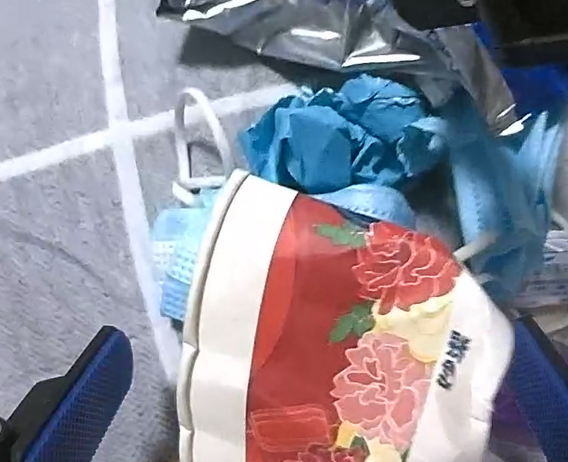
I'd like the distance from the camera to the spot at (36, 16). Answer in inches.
Maybe 7 in.
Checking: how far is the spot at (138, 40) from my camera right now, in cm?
Somewhere near 18 cm.
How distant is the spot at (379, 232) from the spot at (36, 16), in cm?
Best guess: 18 cm.
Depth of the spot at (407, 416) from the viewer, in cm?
About 10 cm.
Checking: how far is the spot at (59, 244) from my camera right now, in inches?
I'd say 6 in.
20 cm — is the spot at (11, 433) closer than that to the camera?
yes
